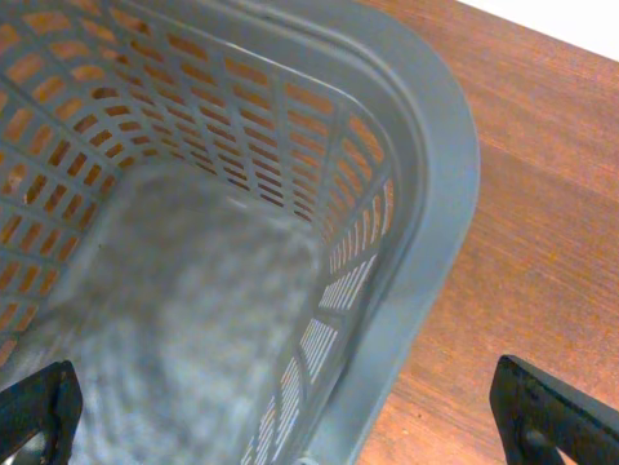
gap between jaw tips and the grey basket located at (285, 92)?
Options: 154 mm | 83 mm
154 mm
